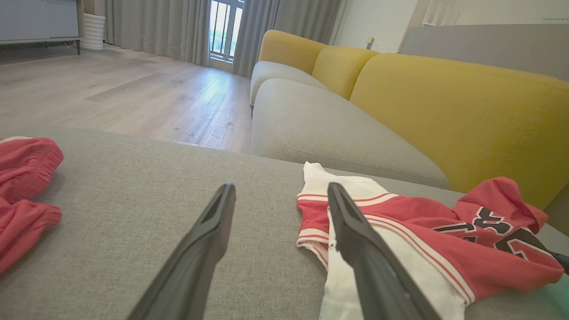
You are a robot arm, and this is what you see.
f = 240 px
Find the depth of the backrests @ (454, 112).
Around 79.6 cm.
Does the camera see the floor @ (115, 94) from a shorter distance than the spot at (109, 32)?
Yes.
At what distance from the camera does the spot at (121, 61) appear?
Around 235.4 cm.
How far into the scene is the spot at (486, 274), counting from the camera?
Around 20.8 cm.
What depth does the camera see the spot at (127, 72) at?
Around 203.7 cm.
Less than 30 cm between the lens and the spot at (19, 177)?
Yes.
